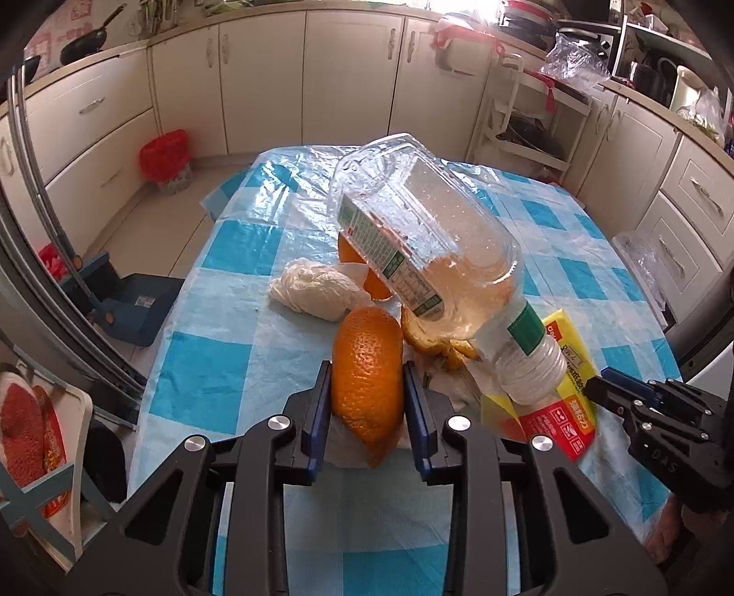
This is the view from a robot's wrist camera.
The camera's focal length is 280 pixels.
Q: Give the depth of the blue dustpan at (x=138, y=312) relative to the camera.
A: 0.568 m
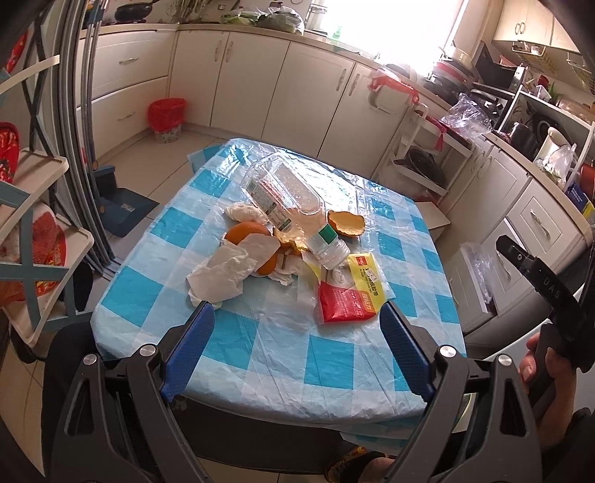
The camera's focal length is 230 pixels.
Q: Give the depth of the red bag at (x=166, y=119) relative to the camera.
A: 1.044 m
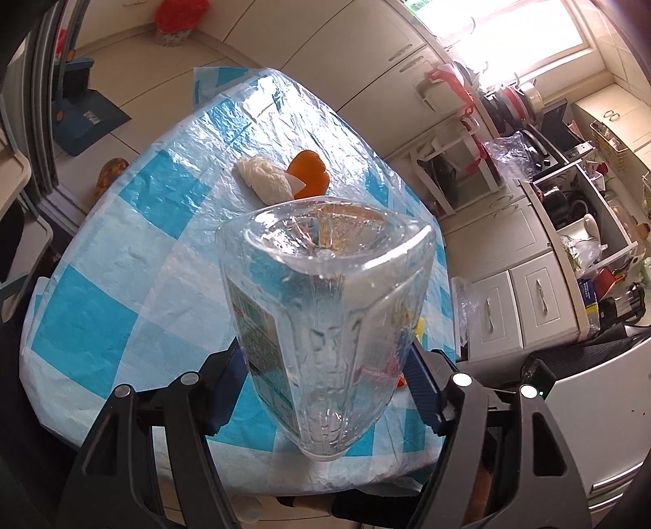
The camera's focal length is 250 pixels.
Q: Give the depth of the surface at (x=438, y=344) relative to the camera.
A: 0.348 m
